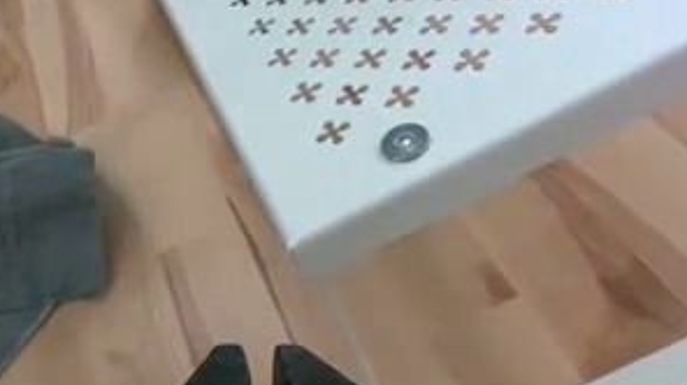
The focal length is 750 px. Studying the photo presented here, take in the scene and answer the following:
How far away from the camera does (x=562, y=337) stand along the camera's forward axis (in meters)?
0.29

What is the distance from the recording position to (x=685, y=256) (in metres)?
0.30

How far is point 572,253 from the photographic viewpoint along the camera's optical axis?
12.25 inches

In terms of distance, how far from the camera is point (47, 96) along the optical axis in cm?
49.4

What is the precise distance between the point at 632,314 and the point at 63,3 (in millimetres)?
467

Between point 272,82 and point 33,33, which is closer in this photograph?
point 272,82

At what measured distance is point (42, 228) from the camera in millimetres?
355

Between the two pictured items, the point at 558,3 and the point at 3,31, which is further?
the point at 3,31

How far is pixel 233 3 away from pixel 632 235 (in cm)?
18.9

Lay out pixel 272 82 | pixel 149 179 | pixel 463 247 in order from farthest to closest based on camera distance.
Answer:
pixel 149 179 > pixel 463 247 > pixel 272 82

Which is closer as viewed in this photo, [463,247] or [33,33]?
[463,247]

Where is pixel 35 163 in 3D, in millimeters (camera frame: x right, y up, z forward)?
(-154, 15, 362)

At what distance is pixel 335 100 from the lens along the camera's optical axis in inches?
6.37

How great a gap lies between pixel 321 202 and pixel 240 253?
0.22 m

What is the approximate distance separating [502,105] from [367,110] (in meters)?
0.03

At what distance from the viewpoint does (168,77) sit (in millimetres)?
466

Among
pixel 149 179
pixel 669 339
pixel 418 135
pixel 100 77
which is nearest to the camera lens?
pixel 418 135

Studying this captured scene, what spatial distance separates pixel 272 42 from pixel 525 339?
0.541 feet

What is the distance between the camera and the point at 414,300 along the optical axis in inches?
12.41

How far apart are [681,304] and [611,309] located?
0.02m

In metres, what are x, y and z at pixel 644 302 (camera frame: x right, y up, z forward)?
(0.105, -0.040, 0.291)

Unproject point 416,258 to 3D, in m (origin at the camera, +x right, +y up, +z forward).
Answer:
(0.029, -0.028, 0.329)

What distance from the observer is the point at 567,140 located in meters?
0.15
